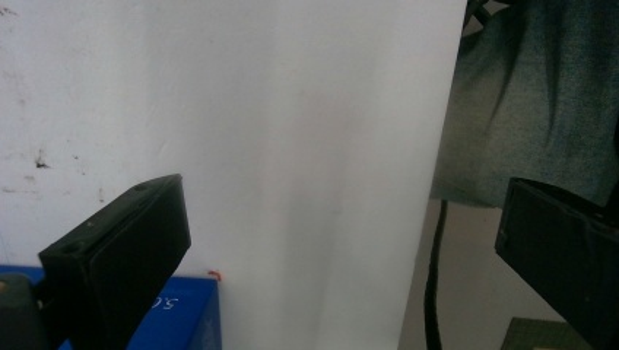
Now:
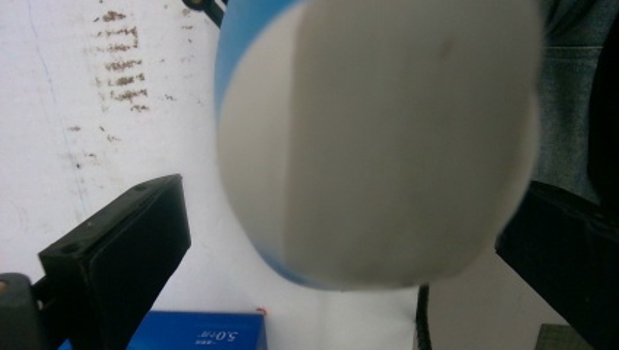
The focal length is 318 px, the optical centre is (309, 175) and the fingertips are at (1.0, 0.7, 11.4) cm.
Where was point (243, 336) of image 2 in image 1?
[184, 303]
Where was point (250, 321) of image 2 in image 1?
[196, 287]
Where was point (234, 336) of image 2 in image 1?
[173, 303]
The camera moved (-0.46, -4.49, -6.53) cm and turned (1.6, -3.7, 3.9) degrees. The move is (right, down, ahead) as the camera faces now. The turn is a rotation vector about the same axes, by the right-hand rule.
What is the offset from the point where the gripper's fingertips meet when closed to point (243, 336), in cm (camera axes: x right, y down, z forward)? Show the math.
In image 1: (184, 303)
Lens distortion: small
Corrected for the turn = (184, 303) rotated by (-1.6, 3.7, -3.9) degrees = (215, 318)
Disparity in x = 215 - 243 = -28 px
Pixels from centre = 215 - 309 = -94 px
Depth = (focal length * move right - pixels from centre * move ahead) / disparity = (318 * (-0.46) - (-94) * (-6.53)) / (-28) = (-146.28 - 613.82) / (-28) = -760.1 / (-28) = 27.1 cm
Right of the camera = (x - centre x) * depth / focal length = (243 - 309) * 27.1 / 318 = -5.6 cm
Down from the camera = (y - centre y) * depth / focal length = (336 - 175) * 27.1 / 318 = 13.7 cm
From the fingertips = (right, down, depth) - fingertips = (-5.6, 13.7, 27.1) - (1.0, 0.7, 11.4) = (-6.6, 13.0, 15.7) cm
Between the fingers? no
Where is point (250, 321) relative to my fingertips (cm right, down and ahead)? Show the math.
In image 1: (196, 287)
Lens distortion: small
Corrected for the turn = (196, 287) rotated by (-1.6, 3.7, -3.9) degrees = (226, 301)
Disparity in x = 226 - 250 = -24 px
Pixels from centre = 226 - 309 = -83 px
Depth = (focal length * move right - pixels from centre * move ahead) / disparity = (318 * (-0.46) - (-83) * (-6.53)) / (-24) = (-146.28 - 541.99) / (-24) = -688.27 / (-24) = 28.7 cm
Right of the camera = (x - centre x) * depth / focal length = (250 - 309) * 28.7 / 318 = -5.3 cm
Down from the camera = (y - centre y) * depth / focal length = (321 - 175) * 28.7 / 318 = 13.2 cm
From the fingertips = (right, down, depth) - fingertips = (-5.3, 13.2, 28.7) - (1.0, 0.7, 11.4) = (-6.3, 12.5, 17.3) cm
Between the fingers? no
